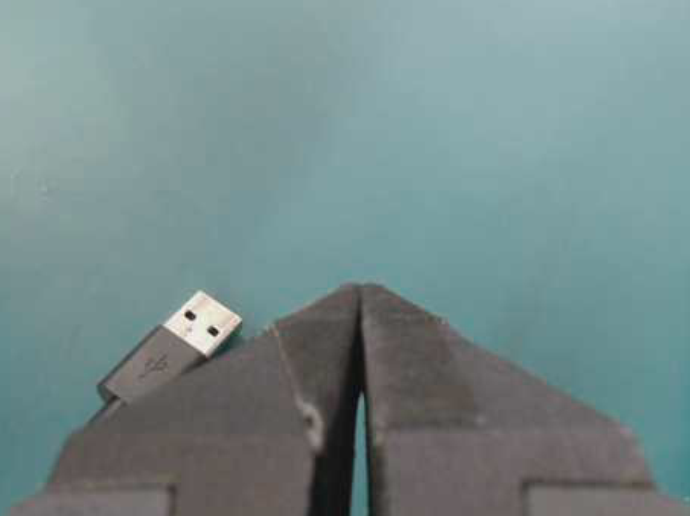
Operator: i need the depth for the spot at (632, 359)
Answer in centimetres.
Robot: ~22.8 cm
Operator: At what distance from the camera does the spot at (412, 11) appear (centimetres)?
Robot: ~28.1 cm
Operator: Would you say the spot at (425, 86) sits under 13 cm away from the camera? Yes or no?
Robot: no
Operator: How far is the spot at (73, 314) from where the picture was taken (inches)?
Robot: ~8.4 in
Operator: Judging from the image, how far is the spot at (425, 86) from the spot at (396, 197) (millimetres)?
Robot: ~40 mm
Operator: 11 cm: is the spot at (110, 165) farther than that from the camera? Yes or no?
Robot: yes
